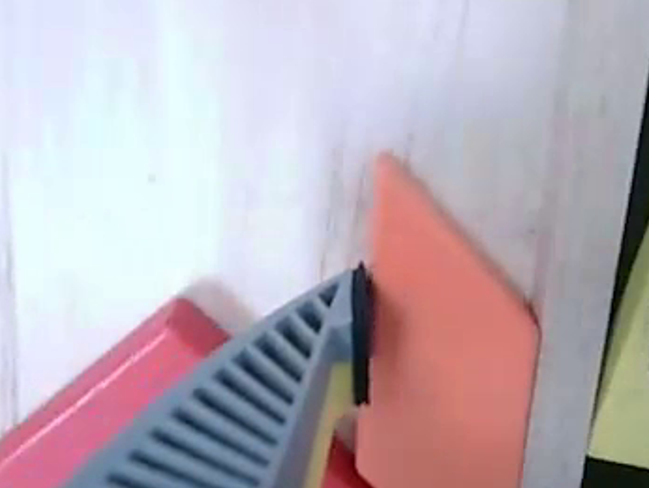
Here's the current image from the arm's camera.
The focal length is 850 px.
From the camera, the surface at 259,256 is more distant than the surface at 212,425 by 3.6 centimeters.
Seen from the camera, the surface at 434,228 lies at a depth of 12.7 centimeters.
The range from the camera to the surface at 323,166 is 12.7 centimeters.
